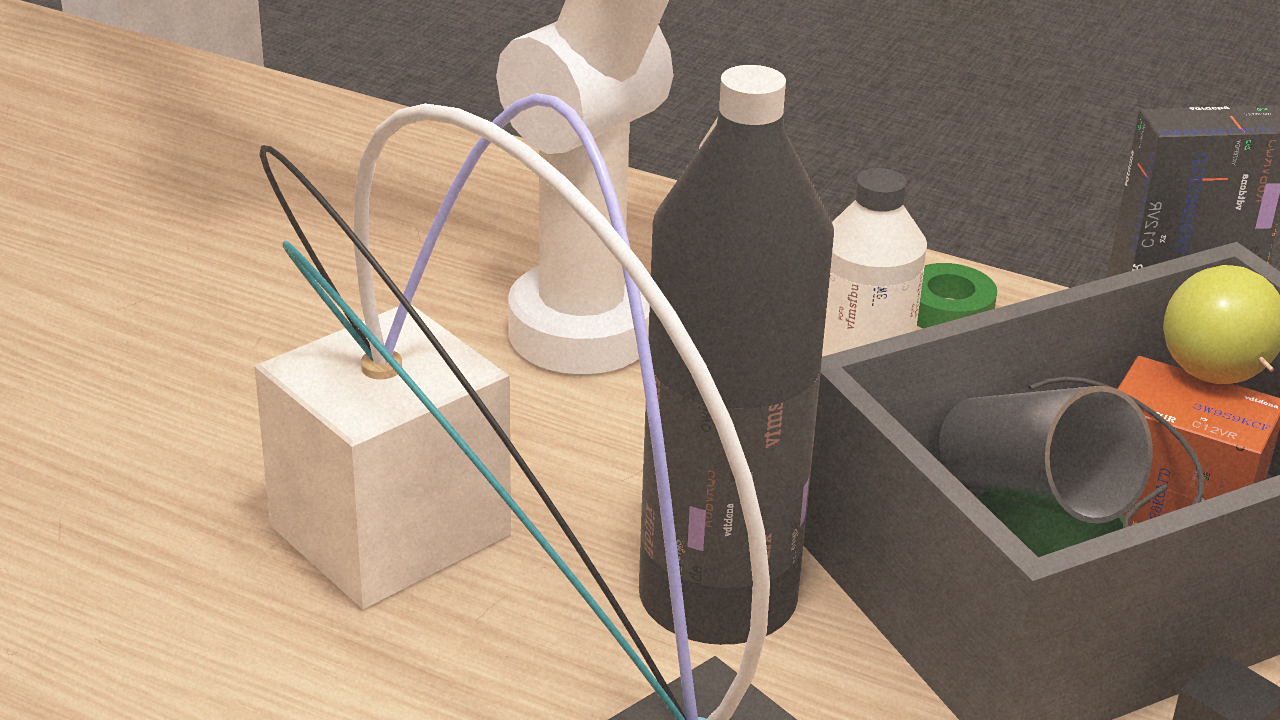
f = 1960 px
Q: The point at <733, 615> — depth? Answer in inches. Round it.
A: Around 41 inches
Q: Find the distance between the cup near <1081, 449> and the camera. Answer in inches. Round it.
A: Around 42 inches
Q: The point at <1205, 656> nearer to the lens than the bottle near <874, 266>?
A: Yes
